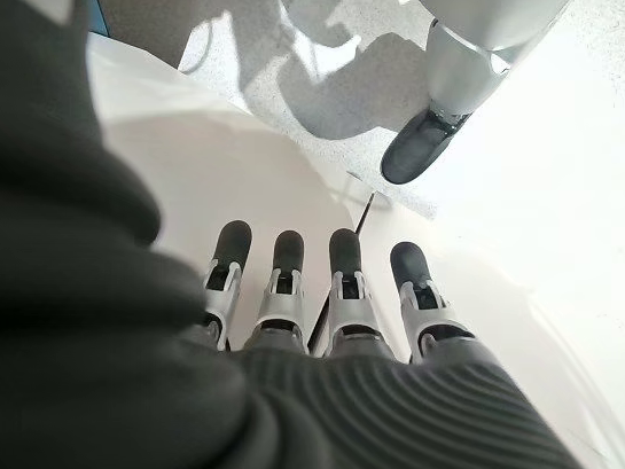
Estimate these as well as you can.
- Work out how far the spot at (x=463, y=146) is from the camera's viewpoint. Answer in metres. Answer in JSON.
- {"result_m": 0.509}
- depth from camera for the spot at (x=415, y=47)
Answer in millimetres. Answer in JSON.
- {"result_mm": 497}
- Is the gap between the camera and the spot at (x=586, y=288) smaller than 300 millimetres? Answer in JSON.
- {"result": false}
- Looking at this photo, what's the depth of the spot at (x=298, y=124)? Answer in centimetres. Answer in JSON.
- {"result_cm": 55.7}
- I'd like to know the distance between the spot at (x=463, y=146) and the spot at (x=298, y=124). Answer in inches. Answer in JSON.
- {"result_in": 9.7}
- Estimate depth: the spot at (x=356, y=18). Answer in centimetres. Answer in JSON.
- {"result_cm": 50.5}
